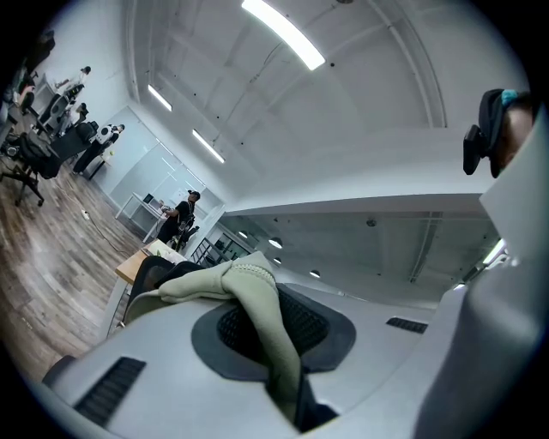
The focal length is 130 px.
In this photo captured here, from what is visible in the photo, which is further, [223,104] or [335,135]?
[223,104]

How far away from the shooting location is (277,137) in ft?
8.893

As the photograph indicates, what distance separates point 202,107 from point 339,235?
5593mm

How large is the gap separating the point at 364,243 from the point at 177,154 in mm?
6298

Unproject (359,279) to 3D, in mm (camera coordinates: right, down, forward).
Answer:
(3566, 2411, 4435)

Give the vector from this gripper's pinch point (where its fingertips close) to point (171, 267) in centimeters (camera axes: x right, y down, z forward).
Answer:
(-45.2, 15.6, 36.3)

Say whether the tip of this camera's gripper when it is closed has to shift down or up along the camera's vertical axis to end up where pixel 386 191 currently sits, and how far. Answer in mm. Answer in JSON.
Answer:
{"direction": "up", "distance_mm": 313}

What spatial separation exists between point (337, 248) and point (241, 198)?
12.241 ft

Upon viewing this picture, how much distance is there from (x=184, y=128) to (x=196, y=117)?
24.04 inches

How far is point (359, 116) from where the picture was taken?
4.854ft

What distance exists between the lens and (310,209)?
1.719 m

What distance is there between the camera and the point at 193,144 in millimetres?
3562

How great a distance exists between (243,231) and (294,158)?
460.2cm

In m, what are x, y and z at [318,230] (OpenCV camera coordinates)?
(1.498, 0.329, 4.045)

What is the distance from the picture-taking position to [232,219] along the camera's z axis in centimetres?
643.8

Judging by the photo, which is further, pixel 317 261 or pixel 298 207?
pixel 317 261

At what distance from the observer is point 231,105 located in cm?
245.8

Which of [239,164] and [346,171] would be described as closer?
[346,171]

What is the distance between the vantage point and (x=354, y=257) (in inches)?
158.81

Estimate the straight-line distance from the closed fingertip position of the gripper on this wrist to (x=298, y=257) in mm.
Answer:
6872

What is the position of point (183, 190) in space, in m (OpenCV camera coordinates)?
(-2.799, -0.924, 3.567)

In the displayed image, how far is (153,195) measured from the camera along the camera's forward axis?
2999mm

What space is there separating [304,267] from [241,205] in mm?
4641

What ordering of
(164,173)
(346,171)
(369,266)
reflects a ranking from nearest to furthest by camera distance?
(346,171) → (164,173) → (369,266)

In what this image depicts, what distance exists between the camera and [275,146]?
2948 millimetres

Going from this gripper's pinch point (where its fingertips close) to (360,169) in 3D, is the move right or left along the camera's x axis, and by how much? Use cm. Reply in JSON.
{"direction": "right", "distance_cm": 113.5}

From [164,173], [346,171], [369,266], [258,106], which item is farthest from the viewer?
[369,266]
